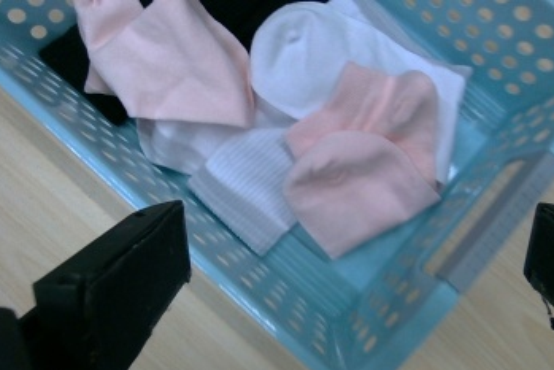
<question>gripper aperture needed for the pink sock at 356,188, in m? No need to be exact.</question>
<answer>0.08</answer>
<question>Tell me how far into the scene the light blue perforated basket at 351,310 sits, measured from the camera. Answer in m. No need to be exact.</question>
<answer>0.22</answer>
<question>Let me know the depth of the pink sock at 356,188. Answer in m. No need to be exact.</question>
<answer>0.21</answer>
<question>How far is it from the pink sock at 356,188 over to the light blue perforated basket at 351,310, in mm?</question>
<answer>77</answer>
